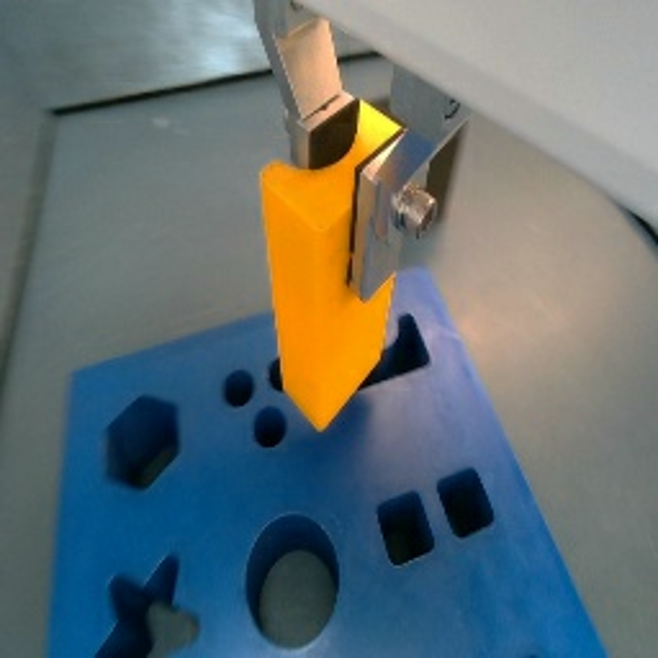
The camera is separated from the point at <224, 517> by 198 mm.
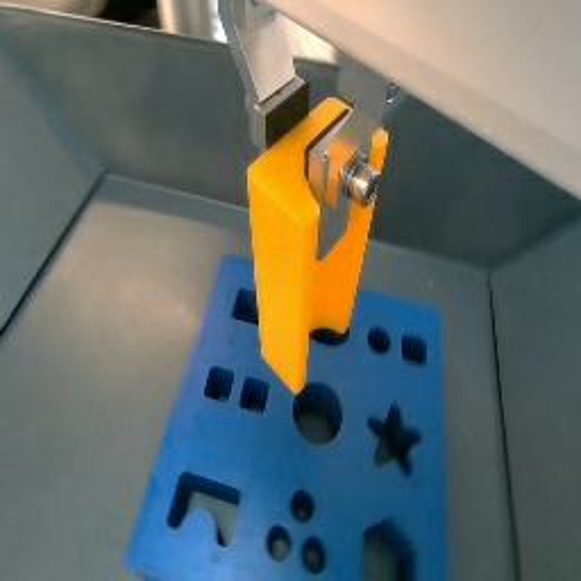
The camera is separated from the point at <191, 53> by 383 mm.
